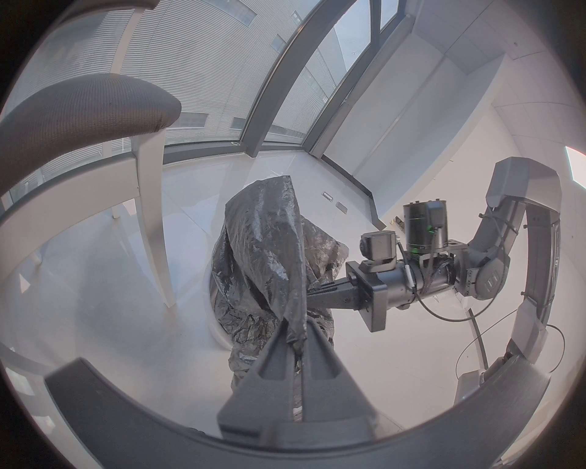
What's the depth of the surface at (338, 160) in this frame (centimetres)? It's roughly 236.6cm from the lens.
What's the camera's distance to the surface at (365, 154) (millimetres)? Looks like 2181mm.
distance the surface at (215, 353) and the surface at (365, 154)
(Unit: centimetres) Around 278.2cm.
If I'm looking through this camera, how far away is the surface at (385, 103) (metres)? It's roughly 1.690m from the lens.
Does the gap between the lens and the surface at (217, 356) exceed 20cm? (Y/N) Y.
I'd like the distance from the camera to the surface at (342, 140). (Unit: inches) Roughly 86.2in.
